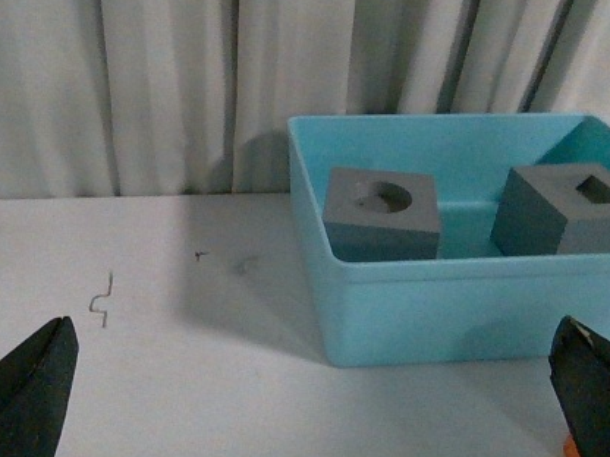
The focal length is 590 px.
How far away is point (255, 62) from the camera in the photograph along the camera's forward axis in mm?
531

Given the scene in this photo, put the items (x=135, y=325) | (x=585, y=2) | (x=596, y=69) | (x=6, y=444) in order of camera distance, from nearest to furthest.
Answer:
(x=6, y=444), (x=135, y=325), (x=585, y=2), (x=596, y=69)

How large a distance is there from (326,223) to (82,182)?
30.2cm

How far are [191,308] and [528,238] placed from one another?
29.5 cm

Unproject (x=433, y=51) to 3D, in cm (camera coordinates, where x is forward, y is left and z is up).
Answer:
(57.0, -12.3, 17.1)

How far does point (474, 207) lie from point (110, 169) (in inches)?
15.22

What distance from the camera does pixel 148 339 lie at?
45.0 centimetres

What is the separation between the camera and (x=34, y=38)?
1.616 ft

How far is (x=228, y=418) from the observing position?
395 mm

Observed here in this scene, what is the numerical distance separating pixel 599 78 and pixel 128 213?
19.76 inches

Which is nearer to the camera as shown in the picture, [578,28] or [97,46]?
[97,46]

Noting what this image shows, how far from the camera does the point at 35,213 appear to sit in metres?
0.581

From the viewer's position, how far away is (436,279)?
0.383m

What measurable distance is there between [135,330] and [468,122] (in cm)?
37.6

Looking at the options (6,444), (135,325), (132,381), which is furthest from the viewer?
(135,325)

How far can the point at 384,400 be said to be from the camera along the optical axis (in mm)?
419

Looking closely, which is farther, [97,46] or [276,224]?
[276,224]

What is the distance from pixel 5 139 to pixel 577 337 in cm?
57.6

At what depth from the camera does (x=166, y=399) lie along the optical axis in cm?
40.4

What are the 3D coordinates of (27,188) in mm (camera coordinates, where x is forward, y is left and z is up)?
(592, 294, 42)

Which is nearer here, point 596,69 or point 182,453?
point 182,453

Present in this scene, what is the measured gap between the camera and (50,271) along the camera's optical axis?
0.506 m

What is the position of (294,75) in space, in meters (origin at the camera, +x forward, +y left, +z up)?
(0.548, 0.011, 0.145)
